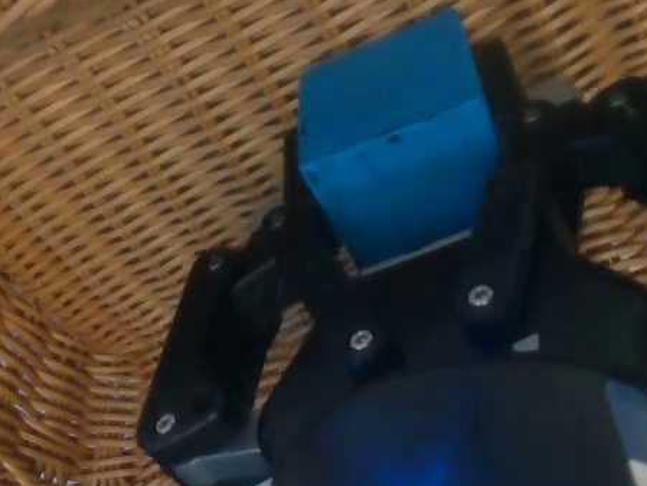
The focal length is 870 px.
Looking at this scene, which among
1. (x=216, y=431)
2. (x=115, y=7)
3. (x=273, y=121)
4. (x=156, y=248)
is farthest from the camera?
(x=156, y=248)

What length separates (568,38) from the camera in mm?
264

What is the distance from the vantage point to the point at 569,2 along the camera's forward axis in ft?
0.846

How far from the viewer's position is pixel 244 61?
0.875 ft

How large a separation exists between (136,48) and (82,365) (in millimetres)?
140

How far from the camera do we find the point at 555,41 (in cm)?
26.5

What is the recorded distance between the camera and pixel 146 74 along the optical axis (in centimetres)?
26.9

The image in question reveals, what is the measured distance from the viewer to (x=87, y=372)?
13.64 inches

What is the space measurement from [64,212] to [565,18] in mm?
176

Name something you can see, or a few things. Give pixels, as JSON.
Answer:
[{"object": "blue cube", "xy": [399, 156]}]

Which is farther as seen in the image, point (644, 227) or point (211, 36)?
point (644, 227)

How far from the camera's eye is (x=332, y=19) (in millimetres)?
258

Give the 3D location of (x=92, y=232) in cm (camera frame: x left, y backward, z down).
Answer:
(8.2, -30.9, -0.4)

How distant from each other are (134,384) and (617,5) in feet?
0.737

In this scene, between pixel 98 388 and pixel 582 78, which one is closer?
pixel 582 78

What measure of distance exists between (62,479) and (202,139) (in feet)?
0.466

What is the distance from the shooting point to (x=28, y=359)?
1.074ft

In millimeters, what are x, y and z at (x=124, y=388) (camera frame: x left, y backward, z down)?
(80, -349, 58)
